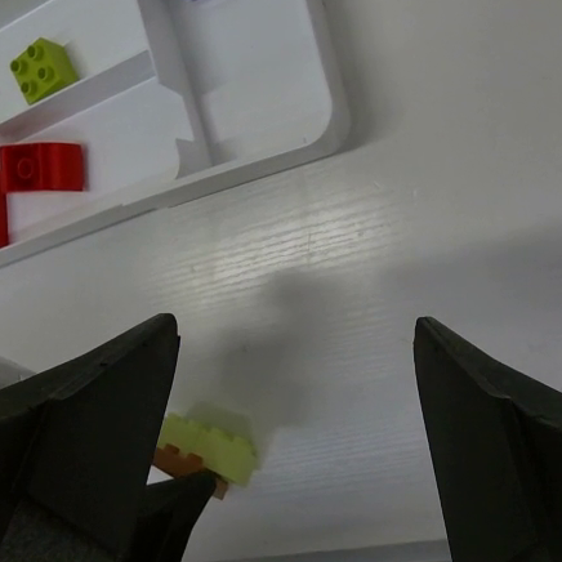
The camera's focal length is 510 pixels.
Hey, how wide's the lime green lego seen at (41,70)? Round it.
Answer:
My estimate is 4 cm.
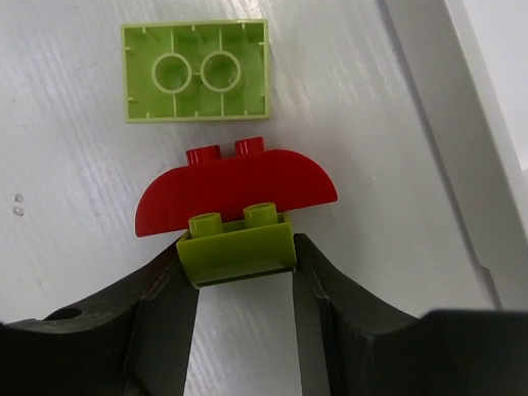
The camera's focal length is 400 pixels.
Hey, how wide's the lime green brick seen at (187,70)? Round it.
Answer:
My estimate is 3 cm.
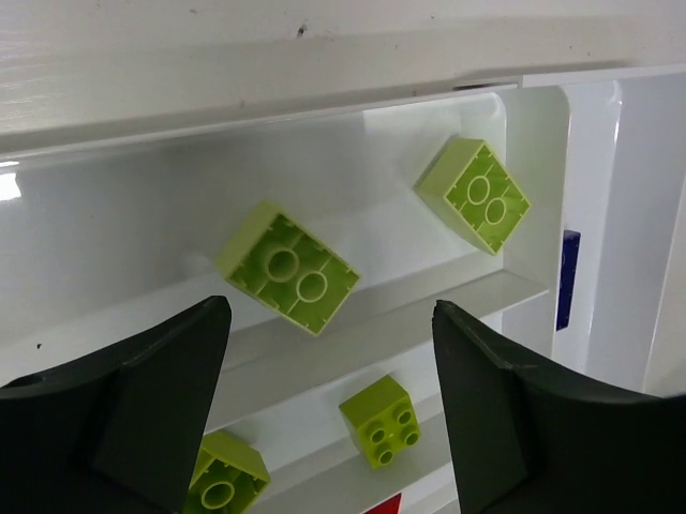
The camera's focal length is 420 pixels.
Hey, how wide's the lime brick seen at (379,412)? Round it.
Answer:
My estimate is 3 cm.
